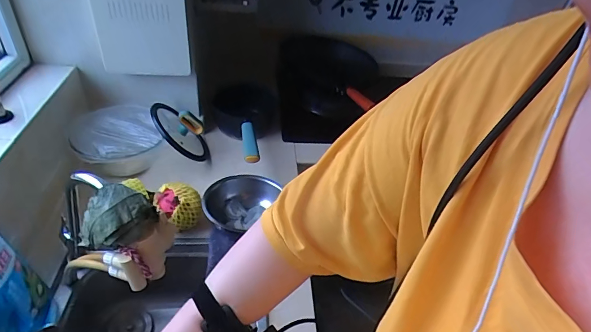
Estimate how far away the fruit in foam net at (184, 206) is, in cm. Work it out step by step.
Opposite edges: (179, 182), (179, 230)
Actual size: about 10.0 cm
Apparent size = 230 - 182 = 48 px
Focal length: about 380 px
Depth = focal length * actual size / apparent size = 380 * 10.0 / 48 = 79.2 cm
